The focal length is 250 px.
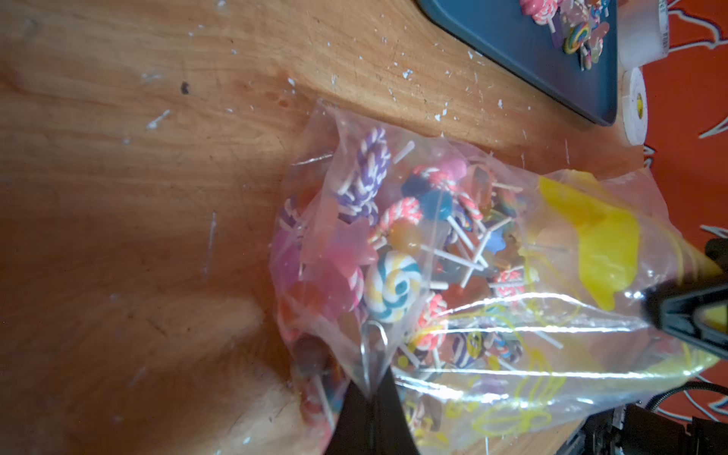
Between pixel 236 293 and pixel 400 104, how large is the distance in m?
0.125

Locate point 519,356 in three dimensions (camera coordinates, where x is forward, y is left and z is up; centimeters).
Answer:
(11.8, -7.0, -5.9)

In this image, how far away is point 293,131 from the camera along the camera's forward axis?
0.376 feet

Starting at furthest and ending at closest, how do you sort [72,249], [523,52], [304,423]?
[523,52]
[304,423]
[72,249]

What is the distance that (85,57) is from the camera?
79mm

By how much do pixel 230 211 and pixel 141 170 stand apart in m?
0.029

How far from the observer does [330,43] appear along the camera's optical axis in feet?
0.410

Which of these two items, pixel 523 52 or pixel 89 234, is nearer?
pixel 89 234

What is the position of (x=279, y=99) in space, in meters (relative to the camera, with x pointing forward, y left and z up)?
(0.111, 0.039, 0.049)

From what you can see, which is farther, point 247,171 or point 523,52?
point 523,52

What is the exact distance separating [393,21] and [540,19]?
171mm

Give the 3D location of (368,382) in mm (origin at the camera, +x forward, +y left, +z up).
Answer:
(75, 0, -45)

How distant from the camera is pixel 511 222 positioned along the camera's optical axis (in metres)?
0.124

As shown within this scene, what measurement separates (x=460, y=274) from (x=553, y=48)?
0.903ft

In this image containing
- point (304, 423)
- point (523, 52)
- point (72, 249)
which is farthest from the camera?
point (523, 52)

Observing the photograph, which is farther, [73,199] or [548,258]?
[548,258]

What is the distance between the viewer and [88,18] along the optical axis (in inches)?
3.11

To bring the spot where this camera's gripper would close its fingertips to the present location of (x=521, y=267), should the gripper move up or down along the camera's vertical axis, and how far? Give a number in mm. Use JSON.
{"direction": "up", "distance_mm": 30}

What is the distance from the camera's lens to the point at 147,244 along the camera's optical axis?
3.42 inches

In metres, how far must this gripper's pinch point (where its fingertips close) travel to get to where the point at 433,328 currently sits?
0.028

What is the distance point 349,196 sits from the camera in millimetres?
99

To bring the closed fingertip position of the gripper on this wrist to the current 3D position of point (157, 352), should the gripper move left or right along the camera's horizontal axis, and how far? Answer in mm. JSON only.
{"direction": "left", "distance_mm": 73}

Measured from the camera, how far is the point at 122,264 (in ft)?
0.273

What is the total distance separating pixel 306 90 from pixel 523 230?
4.74 inches

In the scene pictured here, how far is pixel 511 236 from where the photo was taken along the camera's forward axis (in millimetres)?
121

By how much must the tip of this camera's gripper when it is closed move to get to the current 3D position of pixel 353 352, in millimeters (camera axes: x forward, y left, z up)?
(-16, 5, 12)
